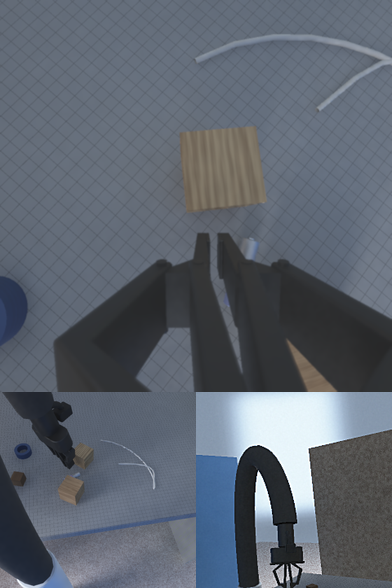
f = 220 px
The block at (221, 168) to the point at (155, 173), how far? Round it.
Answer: 7 centimeters
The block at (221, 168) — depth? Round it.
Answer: 13 centimeters
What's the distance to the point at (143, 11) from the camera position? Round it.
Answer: 19 centimeters
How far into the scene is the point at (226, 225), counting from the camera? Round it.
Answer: 17 centimeters
